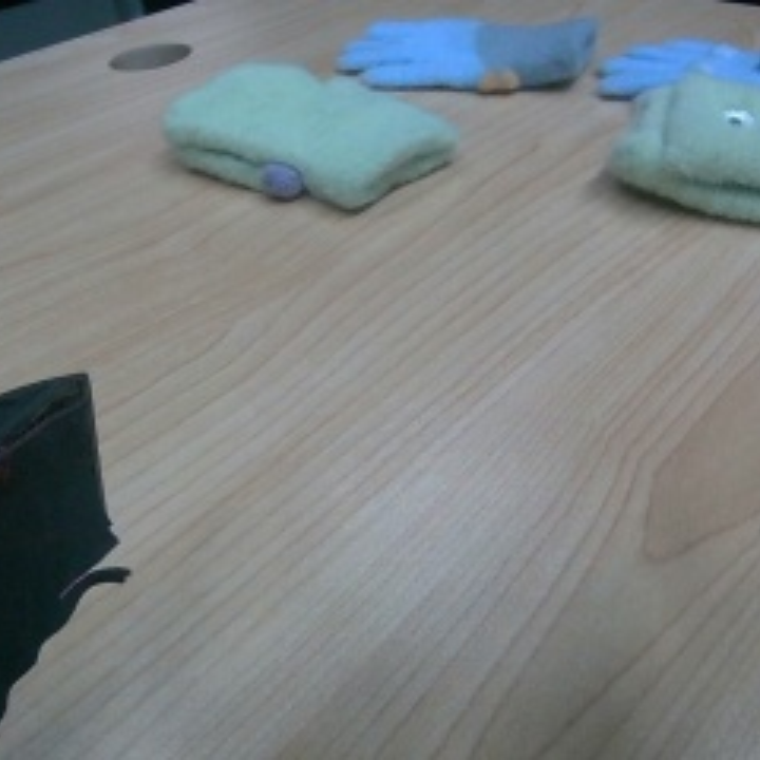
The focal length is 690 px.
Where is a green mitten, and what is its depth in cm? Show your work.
Pixel: (289, 134)
Endpoints: (171, 105), (436, 168)
Span in pixels = sqrt((436 - 171)**2 + (168 - 105)**2) = 272 px
Actual span ~ 11.2 cm
Distance = focal length * actual span / span in pixels = 690 * 11.2 / 272 = 28.4 cm
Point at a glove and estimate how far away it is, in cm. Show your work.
Pixel: (457, 55)
Endpoints: (343, 55), (590, 55)
Span in pixels = 590 - 343 = 247 px
Actual span ~ 12.6 cm
Distance = focal length * actual span / span in pixels = 690 * 12.6 / 247 = 35.2 cm
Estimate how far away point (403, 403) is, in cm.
17.8
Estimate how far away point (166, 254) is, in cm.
24.2
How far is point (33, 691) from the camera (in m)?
0.129
